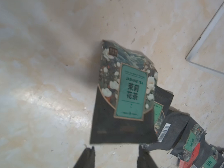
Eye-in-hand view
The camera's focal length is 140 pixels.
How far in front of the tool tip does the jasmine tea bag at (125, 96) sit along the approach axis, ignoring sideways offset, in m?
Approximately 0.036 metres.
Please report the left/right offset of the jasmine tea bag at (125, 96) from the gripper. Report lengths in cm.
It's 1.2 centimetres to the right.
